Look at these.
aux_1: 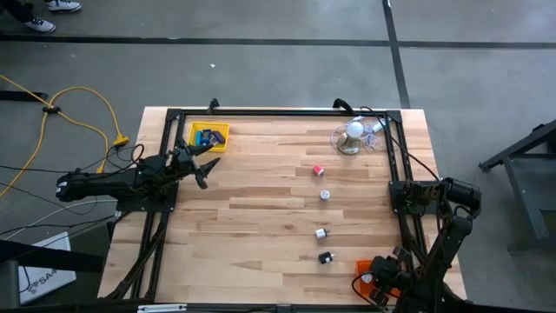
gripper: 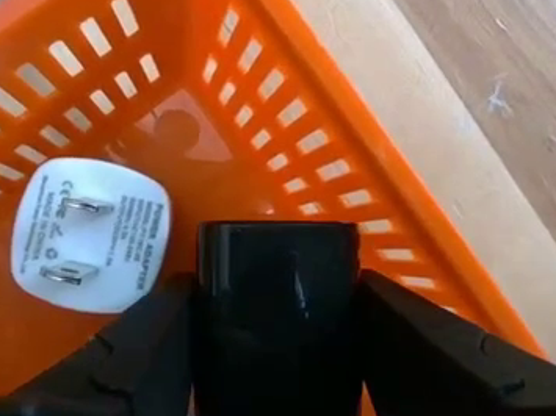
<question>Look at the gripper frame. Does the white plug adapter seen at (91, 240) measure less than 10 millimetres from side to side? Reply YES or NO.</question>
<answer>NO</answer>
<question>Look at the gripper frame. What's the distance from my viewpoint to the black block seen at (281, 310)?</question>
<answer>about 94 millimetres</answer>
